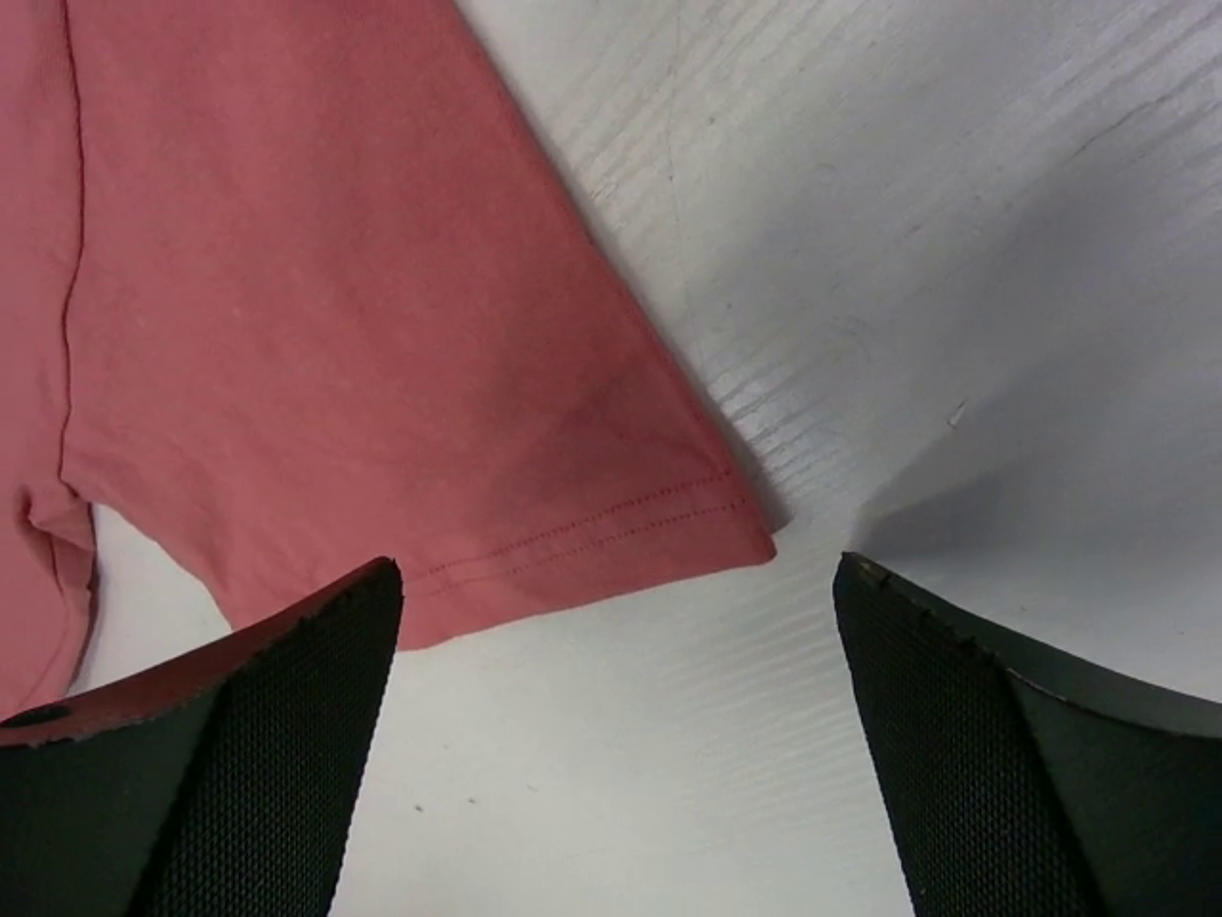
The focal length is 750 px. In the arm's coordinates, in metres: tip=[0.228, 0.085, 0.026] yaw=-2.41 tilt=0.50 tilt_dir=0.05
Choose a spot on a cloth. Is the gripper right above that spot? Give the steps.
Cloth: pixel (325, 335)
Spot straight below the gripper: (651, 512)
Offset right in the picture ≈ -0.081 m
Offset up in the picture ≈ 0.028 m
Picture right, in the arm's axes = (cos(yaw), sin(yaw)) = (cos(-2.41), sin(-2.41)) = (-0.744, -0.668)
Picture up, in the arm's axes = (-sin(yaw), cos(yaw)) = (0.668, -0.744)
Move = offset right * picture right + offset up * picture up = -0.081 * (-0.744, -0.668) + 0.028 * (0.668, -0.744) = (0.079, 0.033) m
Goal = tip + move = (0.228, 0.085) + (0.079, 0.033) = (0.307, 0.118) m
Distance to move = sqrt(0.079^2 + 0.033^2) = 0.086 m
Lined up (within 0.02 m)? 0.086 >= 0.02, so no
